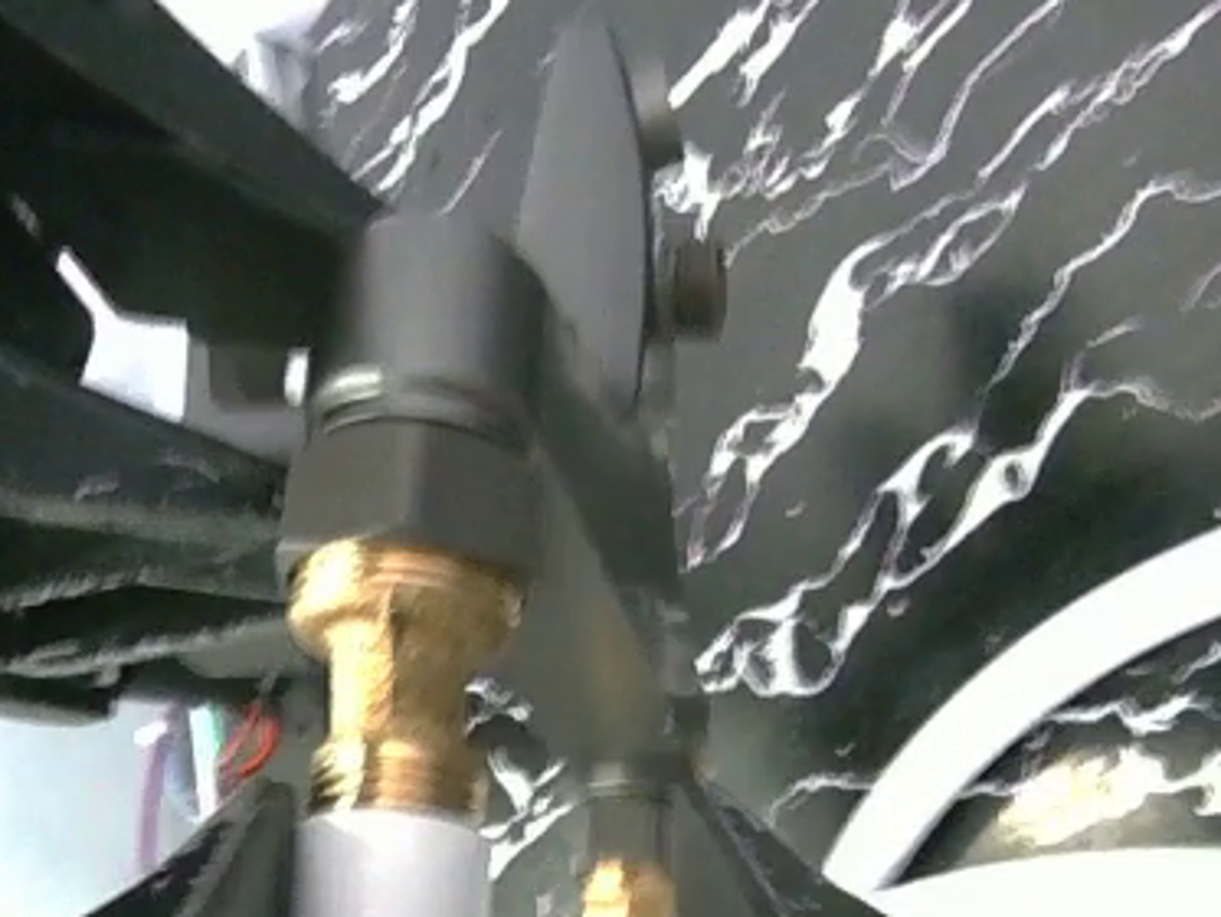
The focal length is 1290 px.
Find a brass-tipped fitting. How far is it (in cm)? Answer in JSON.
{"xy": [404, 623], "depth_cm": 13.5}
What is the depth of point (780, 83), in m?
0.332
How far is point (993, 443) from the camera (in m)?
0.269
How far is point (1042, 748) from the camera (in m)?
0.251
